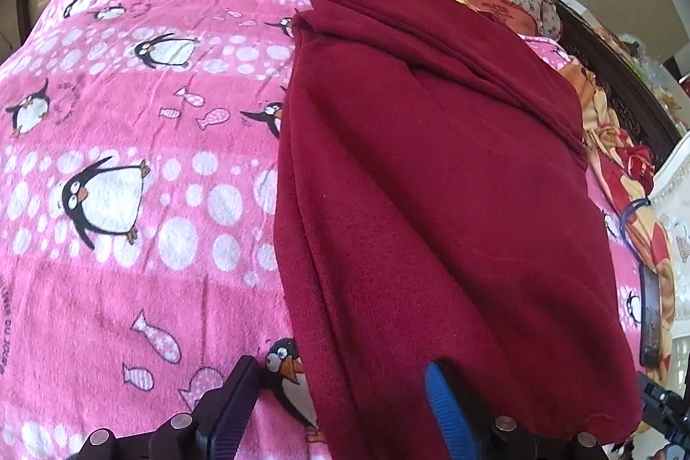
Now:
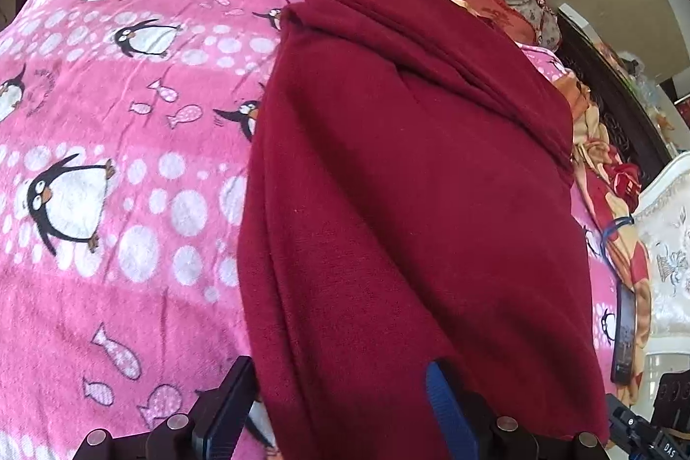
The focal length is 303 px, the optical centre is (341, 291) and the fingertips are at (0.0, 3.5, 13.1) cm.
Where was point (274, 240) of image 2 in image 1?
[307, 225]
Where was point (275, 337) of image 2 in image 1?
[313, 315]
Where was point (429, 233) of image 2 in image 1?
[454, 215]
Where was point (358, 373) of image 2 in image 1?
[394, 346]
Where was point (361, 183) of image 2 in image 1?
[386, 171]
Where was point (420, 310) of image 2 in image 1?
[451, 284]
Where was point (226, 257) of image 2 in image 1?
[263, 243]
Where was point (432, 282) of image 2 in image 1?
[460, 259]
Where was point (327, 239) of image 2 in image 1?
[357, 221]
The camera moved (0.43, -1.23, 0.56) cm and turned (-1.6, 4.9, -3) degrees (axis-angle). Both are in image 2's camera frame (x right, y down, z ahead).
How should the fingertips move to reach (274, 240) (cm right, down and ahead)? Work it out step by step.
Same point in image 1: (307, 225)
Lens distortion: small
With the camera's turn undone = (307, 225) rotated by (1.6, -4.9, 3) degrees = (284, 213)
Disparity in y = 213 - 240 = -27 px
Pixels from centre = 213 - 291 = -78 px
Depth = (focal length * move down - pixels from centre * move ahead) / disparity = (303 * (-1.23) - (-78) * 0.56) / (-27) = (-372.69 - (-43.68)) / (-27) = -329.01 / (-27) = 12.2 cm
Right of the camera = (x - centre x) * depth / focal length = (274 - 341) * 12.2 / 303 = -2.7 cm
Down from the camera = (y - centre y) * depth / focal length = (240 - 291) * 12.2 / 303 = -2.1 cm
From the fingertips = (right, down, depth) - fingertips = (-2.7, -2.1, 12.2) - (0.0, 3.5, 13.1) = (-2.7, -5.6, -0.9) cm
Is that point where the fingertips would close? no
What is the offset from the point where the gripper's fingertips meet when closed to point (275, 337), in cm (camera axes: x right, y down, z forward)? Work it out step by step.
Same point in image 1: (313, 315)
Lens distortion: small
With the camera's turn undone = (313, 315) rotated by (1.6, -4.9, 3) degrees = (286, 305)
Disparity in y = 305 - 337 = -32 px
Pixels from centre = 305 - 291 = 14 px
Depth = (focal length * move down - pixels from centre * move ahead) / disparity = (303 * (-1.23) - 14 * 0.56) / (-32) = (-372.69 - 7.84) / (-32) = -380.53 / (-32) = 11.9 cm
Right of the camera = (x - centre x) * depth / focal length = (275 - 341) * 11.9 / 303 = -2.6 cm
Down from the camera = (y - centre y) * depth / focal length = (337 - 291) * 11.9 / 303 = 1.8 cm
From the fingertips = (right, down, depth) - fingertips = (-2.6, 1.8, 11.9) - (0.0, 3.5, 13.1) = (-2.6, -1.7, -1.2) cm
Is that point where the fingertips would close? no
